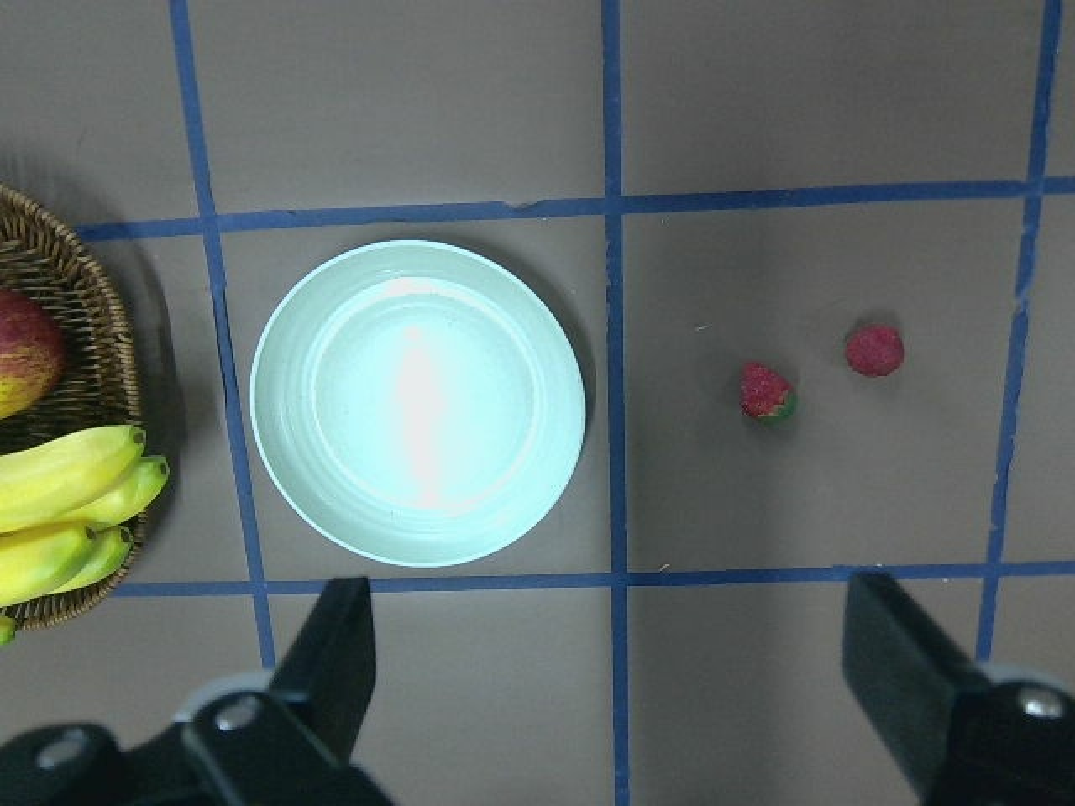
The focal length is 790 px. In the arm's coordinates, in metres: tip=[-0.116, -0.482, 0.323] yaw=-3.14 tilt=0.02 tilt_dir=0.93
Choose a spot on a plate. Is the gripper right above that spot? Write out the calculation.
Plate: pixel (420, 402)
Going straight down, the gripper lands at: (588, 346)
Gap right in the image ≈ -0.102 m
Gap up in the image ≈ -0.032 m
Image right, in the arm's axes = (cos(yaw), sin(yaw)) = (cos(-3.14), sin(-3.14)) = (-1.000, -0.002)
Image up, in the arm's axes = (-sin(yaw), cos(yaw)) = (0.002, -1.000)
Move = gap right × image right + gap up × image up = -0.102 × (-1.000, -0.002) + (-0.032) × (0.002, -1.000) = (0.102, 0.032) m
New position = tip + move = (-0.116, -0.482) + (0.102, 0.032) = (-0.014, -0.450) m
Length of the move = √(0.102² + 0.032²) = 0.107 m
Lined up (within 0.02 m)? 0.107 ≥ 0.02, so no
